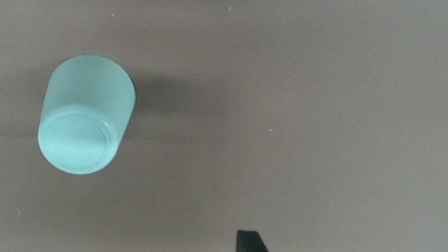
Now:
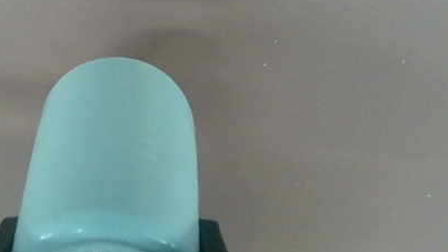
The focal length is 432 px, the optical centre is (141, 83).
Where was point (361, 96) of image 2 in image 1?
[199, 40]
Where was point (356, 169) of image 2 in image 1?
[205, 108]
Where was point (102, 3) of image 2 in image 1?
out of view
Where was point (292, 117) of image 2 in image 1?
[143, 62]
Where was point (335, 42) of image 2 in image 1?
out of view
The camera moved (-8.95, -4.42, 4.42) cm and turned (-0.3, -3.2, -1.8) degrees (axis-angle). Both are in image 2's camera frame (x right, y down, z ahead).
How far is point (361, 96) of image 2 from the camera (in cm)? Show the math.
In image 1: (199, 40)
Lens distortion: small
With the camera's turn undone = (199, 40) rotated by (0.3, 3.2, 1.8) degrees = (225, 40)
Disparity in x = 225 - 361 = -136 px
Pixels from centre = 225 - 141 = 84 px
Depth = (focal length * move right - pixels from centre * move ahead) / disparity = (432 * (-8.95) - 84 * 4.42) / (-136) = (-3866.4 - 371.28) / (-136) = -4237.68 / (-136) = 31.2 cm
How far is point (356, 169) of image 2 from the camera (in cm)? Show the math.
In image 1: (205, 108)
Lens distortion: small
With the camera's turn undone = (205, 108) rotated by (0.3, 3.2, 1.8) degrees = (229, 108)
Disparity in x = 229 - 356 = -127 px
Pixels from centre = 229 - 141 = 88 px
Depth = (focal length * move right - pixels from centre * move ahead) / disparity = (432 * (-8.95) - 88 * 4.42) / (-127) = (-3866.4 - 388.96) / (-127) = -4255.36 / (-127) = 33.5 cm
